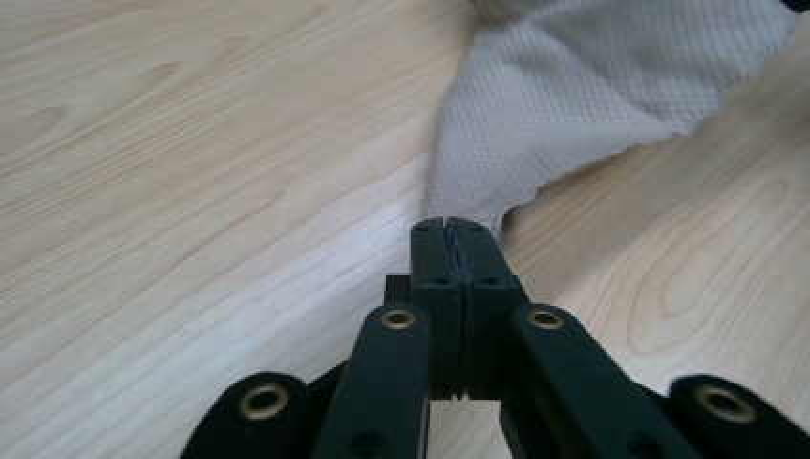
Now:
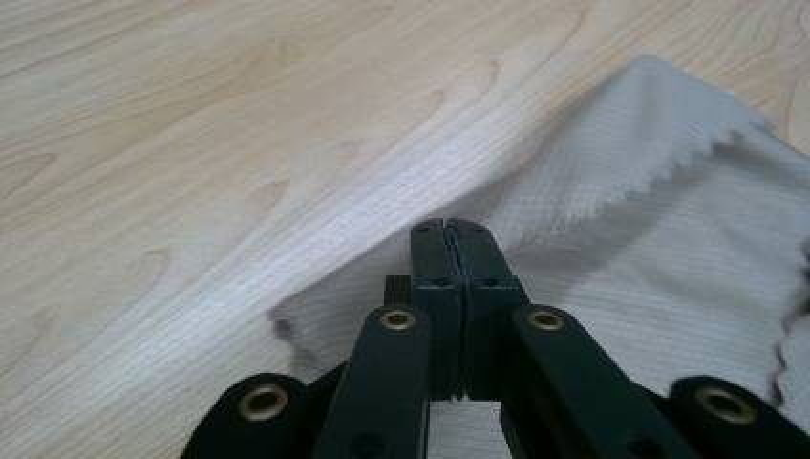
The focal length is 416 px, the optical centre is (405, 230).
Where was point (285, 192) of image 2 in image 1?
[175, 70]
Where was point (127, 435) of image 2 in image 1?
[2, 233]
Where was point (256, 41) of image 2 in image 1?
out of view
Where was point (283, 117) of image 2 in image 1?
[180, 23]
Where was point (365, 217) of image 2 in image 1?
[244, 85]
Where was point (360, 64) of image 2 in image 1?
out of view
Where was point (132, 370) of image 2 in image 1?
[15, 189]
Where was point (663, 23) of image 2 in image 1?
out of view
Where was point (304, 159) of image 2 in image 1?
[195, 49]
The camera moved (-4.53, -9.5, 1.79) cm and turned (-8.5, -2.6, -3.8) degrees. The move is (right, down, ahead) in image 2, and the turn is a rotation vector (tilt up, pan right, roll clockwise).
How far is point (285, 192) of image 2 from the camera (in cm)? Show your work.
Same point in image 1: (175, 70)
Lens distortion: small
With the camera's turn undone = (175, 70) rotated by (8.5, 2.6, 3.8) degrees = (197, -16)
Shift in y = -16 - 192 = -208 px
Pixels from centre = -16 - 230 = -246 px
Depth = (focal length · move down - pixels from centre · move ahead) / shift = (416 · (-9.5) - (-246) · 1.79) / (-208) = (-3952 - (-440.34)) / (-208) = -3511.66 / (-208) = 16.9 cm
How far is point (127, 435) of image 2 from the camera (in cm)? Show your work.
Same point in image 1: (2, 233)
Lens distortion: small
With the camera's turn undone = (2, 233) rotated by (8.5, 2.6, 3.8) degrees = (34, 147)
Shift in y = 147 - 435 = -288 px
Pixels from centre = 147 - 230 = -83 px
Depth = (focal length · move down - pixels from centre · move ahead) / shift = (416 · (-9.5) - (-83) · 1.79) / (-288) = (-3952 - (-148.57)) / (-288) = -3803.43 / (-288) = 13.2 cm
